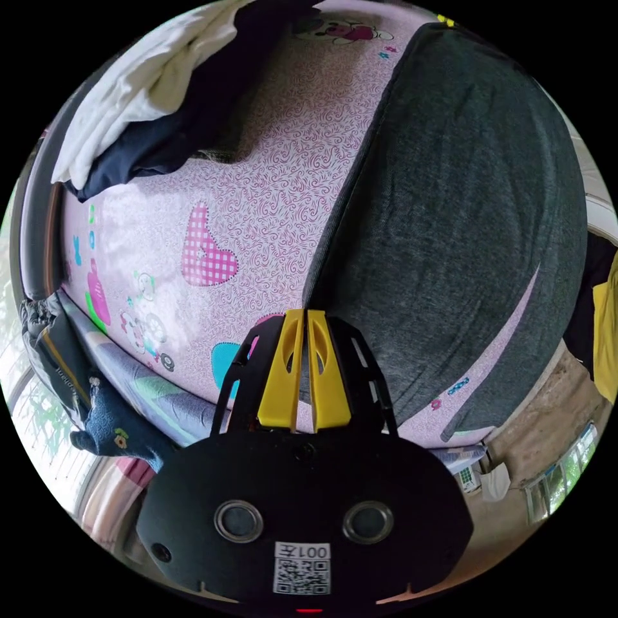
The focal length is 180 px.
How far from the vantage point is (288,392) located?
0.071 meters

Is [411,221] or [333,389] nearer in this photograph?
[333,389]

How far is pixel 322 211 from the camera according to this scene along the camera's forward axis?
144 millimetres

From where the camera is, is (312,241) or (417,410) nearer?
(312,241)

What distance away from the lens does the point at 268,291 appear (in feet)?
0.599

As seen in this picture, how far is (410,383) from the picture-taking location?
0.222m

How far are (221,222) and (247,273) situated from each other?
0.195ft

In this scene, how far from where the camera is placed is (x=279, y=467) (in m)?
0.042

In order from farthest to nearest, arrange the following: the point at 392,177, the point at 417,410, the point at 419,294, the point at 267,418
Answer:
the point at 417,410 > the point at 419,294 > the point at 392,177 > the point at 267,418

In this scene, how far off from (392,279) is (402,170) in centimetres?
10.4

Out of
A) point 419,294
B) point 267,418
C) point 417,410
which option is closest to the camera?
point 267,418

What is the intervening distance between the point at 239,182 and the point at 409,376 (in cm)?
29.9

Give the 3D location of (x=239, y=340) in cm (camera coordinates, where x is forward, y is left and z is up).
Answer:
(21.5, 9.3, -3.3)

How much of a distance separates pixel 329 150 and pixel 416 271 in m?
0.138

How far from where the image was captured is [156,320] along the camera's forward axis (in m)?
0.220

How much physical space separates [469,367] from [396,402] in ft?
0.410

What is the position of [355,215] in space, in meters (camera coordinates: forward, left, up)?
(0.143, -0.037, 0.086)

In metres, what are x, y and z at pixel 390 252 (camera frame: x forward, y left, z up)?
(0.154, -0.072, 0.057)

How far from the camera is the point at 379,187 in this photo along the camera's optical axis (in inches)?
5.05

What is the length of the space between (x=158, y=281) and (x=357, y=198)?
0.849 ft

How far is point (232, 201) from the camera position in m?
0.144

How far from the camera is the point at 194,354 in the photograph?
0.239 m
